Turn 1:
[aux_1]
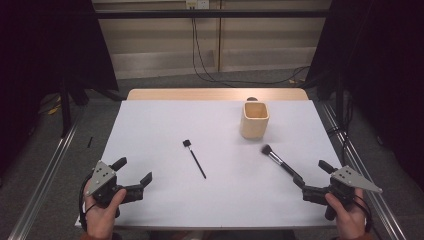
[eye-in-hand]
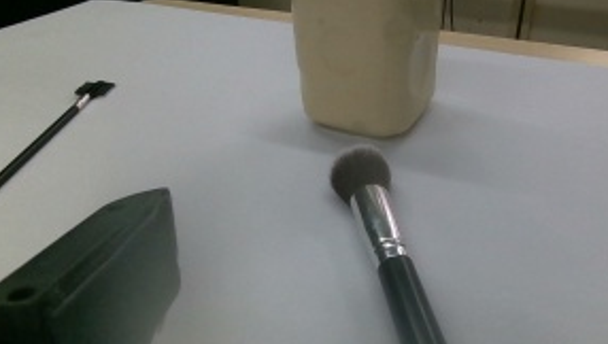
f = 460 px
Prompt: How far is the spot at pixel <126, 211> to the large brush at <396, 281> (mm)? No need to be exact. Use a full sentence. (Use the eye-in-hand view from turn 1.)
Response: The estimated distance from the large brush at <396, 281> to the spot at pixel <126, 211> is 136 mm.

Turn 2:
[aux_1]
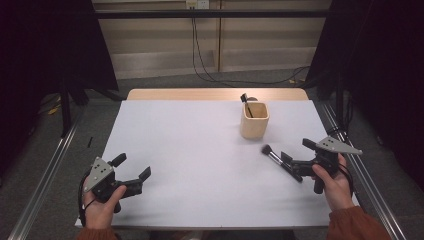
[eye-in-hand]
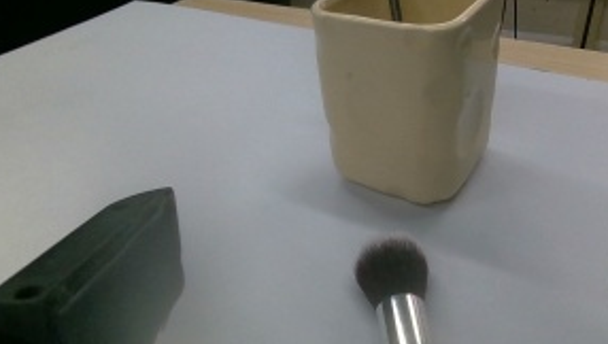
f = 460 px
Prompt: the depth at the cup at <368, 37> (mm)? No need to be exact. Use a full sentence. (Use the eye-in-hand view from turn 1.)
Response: From where the picture was taken, the cup at <368, 37> is about 267 mm away.

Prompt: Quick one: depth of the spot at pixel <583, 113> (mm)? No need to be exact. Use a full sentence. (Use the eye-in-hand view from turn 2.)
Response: The depth of the spot at pixel <583, 113> is 306 mm.

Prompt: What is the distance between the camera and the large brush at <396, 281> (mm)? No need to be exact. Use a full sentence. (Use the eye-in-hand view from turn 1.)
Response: Judging by eye, the large brush at <396, 281> is 192 mm from the camera.

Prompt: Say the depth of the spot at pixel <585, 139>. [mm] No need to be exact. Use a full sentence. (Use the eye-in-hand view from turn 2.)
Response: Seen from the camera, the spot at pixel <585, 139> lies at a depth of 285 mm.

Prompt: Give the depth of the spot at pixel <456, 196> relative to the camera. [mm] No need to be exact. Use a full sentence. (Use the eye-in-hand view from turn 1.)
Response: The photo places the spot at pixel <456, 196> at a depth of 255 mm.

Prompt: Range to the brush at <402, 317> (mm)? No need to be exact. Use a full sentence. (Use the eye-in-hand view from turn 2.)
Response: The brush at <402, 317> appears at a camera distance of 189 mm.

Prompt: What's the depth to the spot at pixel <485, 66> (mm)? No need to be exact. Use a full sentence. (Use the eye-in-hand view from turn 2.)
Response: The camera sees the spot at pixel <485, 66> at a depth of 230 mm.

